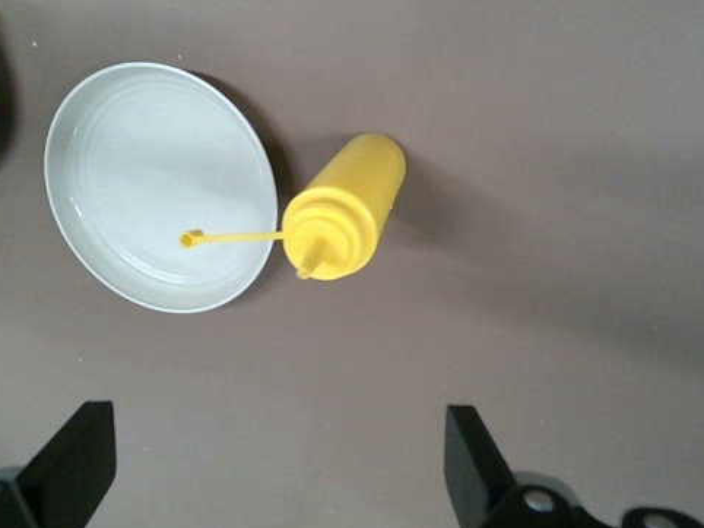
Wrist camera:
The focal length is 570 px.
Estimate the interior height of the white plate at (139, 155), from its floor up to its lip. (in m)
0.019 meters
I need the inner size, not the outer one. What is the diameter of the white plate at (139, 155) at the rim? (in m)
0.186 meters
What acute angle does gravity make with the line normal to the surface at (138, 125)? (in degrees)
5°
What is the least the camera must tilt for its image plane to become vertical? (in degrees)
63°
